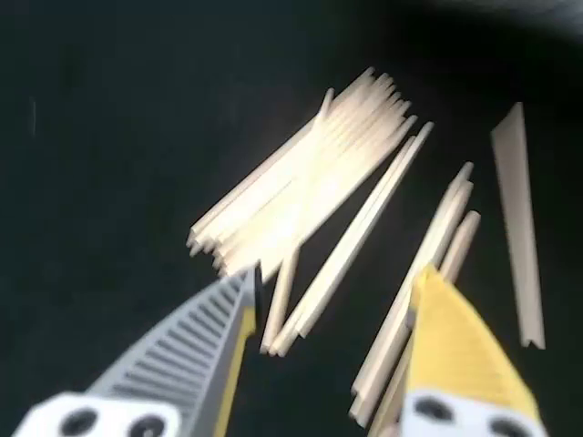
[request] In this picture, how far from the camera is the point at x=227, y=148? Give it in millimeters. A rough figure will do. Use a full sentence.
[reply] Measured from the camera, the point at x=227, y=148 is 314 mm away.
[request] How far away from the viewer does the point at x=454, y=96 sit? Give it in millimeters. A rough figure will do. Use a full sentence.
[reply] The point at x=454, y=96 is at a depth of 359 mm.
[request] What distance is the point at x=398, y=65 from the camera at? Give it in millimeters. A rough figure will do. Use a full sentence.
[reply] Seen from the camera, the point at x=398, y=65 lies at a depth of 360 mm.
